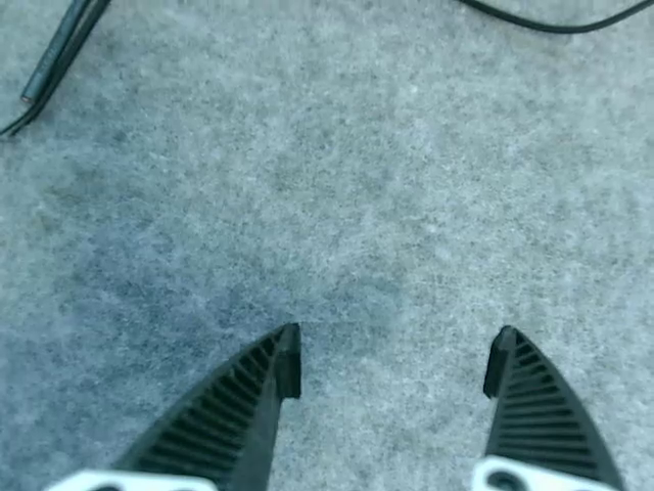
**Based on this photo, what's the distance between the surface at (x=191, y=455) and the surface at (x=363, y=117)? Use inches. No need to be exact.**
I get 6 in.

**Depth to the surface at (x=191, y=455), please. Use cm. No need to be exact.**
It's 8 cm away.

